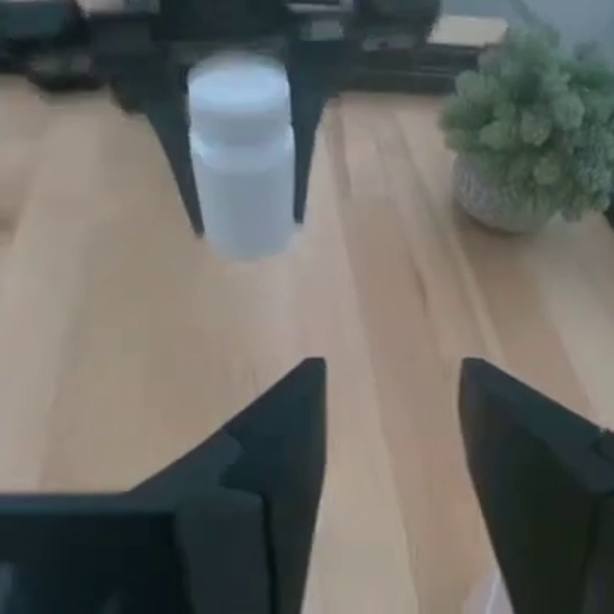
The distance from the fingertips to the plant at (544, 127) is 31 cm.
